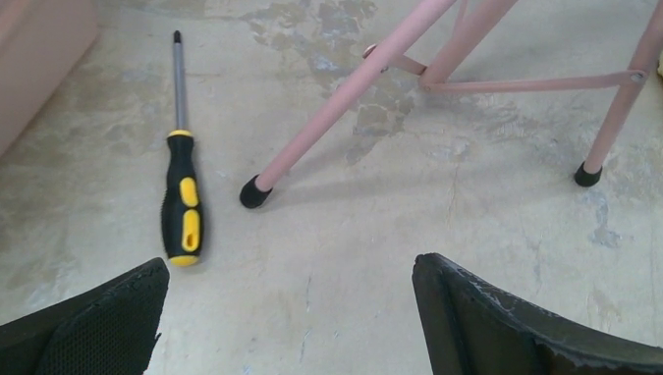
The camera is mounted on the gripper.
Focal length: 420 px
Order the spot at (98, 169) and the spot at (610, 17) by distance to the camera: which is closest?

The closer one is the spot at (98, 169).

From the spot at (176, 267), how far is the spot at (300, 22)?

Looks like 24.5cm.

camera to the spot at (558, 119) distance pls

About 42.5cm.

